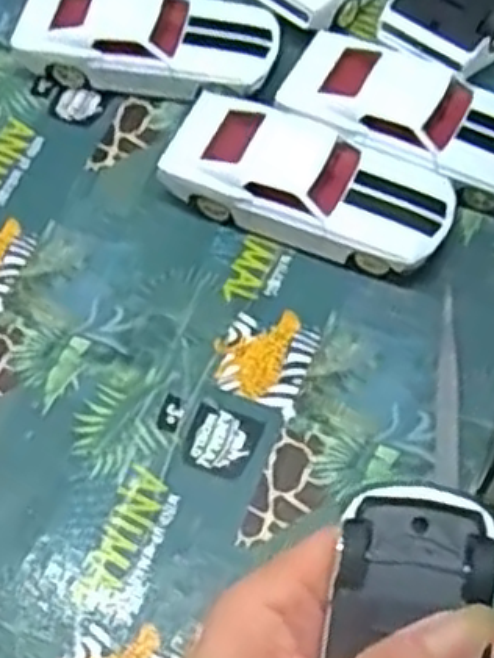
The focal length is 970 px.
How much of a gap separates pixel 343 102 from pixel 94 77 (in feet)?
0.43

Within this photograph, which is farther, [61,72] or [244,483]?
[61,72]

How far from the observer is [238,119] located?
0.45 meters

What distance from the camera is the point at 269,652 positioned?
0.953 ft

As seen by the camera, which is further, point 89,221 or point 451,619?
point 89,221

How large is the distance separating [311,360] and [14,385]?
129mm

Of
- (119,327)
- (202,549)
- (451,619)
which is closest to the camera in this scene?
(451,619)

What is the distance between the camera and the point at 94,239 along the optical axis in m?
0.45

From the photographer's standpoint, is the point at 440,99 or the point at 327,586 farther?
the point at 440,99

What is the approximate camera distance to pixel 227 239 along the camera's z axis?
45.0cm

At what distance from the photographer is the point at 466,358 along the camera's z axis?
41.3 centimetres

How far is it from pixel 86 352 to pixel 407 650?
0.20 m

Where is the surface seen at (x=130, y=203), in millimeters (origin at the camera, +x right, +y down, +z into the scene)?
(-56, -60, 462)

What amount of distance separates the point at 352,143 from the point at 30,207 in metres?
0.16

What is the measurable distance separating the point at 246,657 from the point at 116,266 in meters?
0.21

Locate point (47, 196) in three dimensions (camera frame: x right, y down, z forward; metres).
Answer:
(-0.096, -0.064, 0.467)

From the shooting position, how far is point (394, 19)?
46.1 centimetres

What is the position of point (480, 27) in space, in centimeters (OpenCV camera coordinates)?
(10.8, -14.0, 44.9)

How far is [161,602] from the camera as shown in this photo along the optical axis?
368mm

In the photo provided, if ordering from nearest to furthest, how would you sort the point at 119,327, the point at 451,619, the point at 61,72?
the point at 451,619 < the point at 119,327 < the point at 61,72

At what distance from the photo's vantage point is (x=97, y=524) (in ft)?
1.26

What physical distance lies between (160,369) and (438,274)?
0.13 meters

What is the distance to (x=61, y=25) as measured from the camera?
482 millimetres
